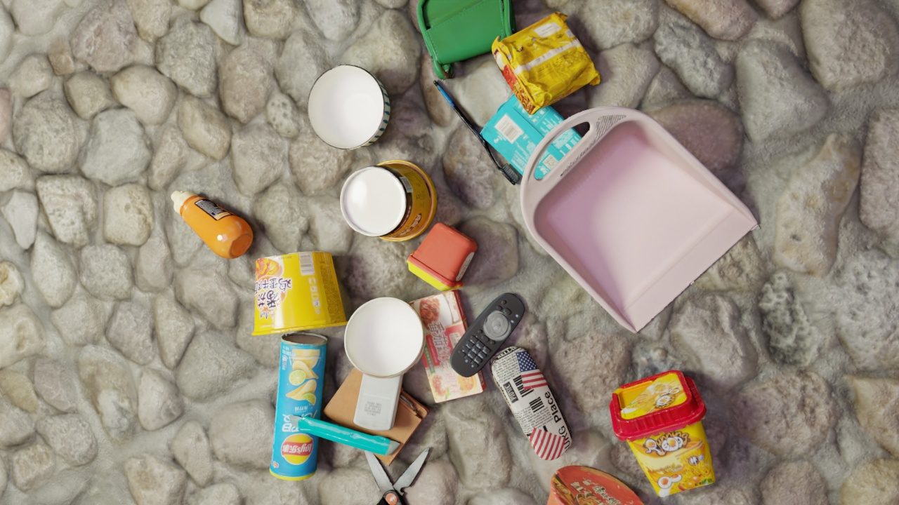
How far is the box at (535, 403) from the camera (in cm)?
88.6
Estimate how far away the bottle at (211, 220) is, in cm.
99.5
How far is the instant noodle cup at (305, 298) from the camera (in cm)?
93.3
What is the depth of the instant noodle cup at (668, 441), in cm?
83.9
